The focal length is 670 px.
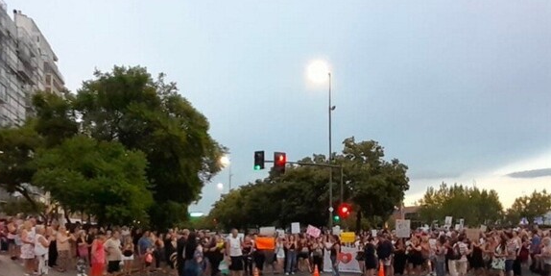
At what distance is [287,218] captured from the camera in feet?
208

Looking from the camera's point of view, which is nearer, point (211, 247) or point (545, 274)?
point (545, 274)

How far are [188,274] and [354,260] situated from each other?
13003 mm

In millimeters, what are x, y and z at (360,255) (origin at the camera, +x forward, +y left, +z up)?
(26218, -3322, -4580)

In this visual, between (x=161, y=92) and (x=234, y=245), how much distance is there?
15917mm

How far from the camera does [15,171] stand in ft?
135

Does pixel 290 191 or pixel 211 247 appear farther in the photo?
pixel 290 191

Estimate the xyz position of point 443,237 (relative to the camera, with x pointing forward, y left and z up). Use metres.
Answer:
(26.11, -6.56, -3.85)

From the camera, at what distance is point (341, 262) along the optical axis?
28.2m

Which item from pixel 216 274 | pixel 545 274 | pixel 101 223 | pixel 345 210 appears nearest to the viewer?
pixel 545 274

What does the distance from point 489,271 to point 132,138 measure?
1987cm

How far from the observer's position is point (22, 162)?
1628 inches

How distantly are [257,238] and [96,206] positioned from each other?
7.35 m

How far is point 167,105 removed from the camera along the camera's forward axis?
37.0m

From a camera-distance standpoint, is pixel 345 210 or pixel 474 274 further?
pixel 345 210

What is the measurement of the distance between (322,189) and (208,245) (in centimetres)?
3603

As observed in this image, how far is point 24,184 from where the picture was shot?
44.3 meters

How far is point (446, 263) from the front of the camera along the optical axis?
965 inches

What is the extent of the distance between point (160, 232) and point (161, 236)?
957cm

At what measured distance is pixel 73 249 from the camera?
24938 millimetres

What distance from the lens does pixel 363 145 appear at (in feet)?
195

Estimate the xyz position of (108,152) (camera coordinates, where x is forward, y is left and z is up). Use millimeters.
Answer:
(31404, 7797, -674)

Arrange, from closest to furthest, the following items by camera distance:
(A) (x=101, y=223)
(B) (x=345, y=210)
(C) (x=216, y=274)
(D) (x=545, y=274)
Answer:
(D) (x=545, y=274)
(C) (x=216, y=274)
(A) (x=101, y=223)
(B) (x=345, y=210)
